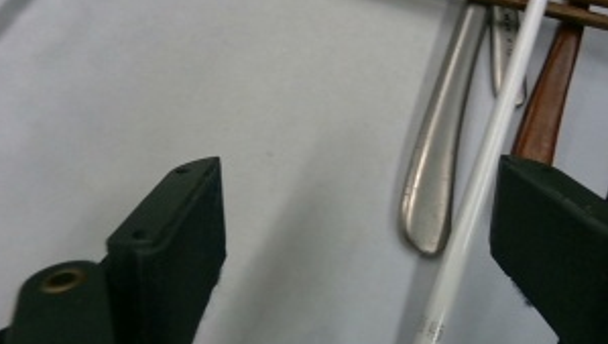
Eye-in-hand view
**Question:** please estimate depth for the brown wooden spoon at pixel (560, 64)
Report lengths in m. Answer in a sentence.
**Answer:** The estimated depth of the brown wooden spoon at pixel (560, 64) from the camera is 0.163 m.

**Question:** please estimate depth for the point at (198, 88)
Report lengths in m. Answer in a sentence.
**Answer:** The estimated depth of the point at (198, 88) from the camera is 0.159 m.

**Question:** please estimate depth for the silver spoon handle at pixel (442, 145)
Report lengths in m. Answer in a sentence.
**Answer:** The estimated depth of the silver spoon handle at pixel (442, 145) from the camera is 0.155 m.

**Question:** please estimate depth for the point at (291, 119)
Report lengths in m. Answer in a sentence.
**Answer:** The estimated depth of the point at (291, 119) from the camera is 0.159 m.

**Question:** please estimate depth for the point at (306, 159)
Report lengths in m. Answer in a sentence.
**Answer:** The estimated depth of the point at (306, 159) from the camera is 0.156 m.

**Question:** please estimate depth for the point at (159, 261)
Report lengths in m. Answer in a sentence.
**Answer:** The estimated depth of the point at (159, 261) from the camera is 0.065 m.

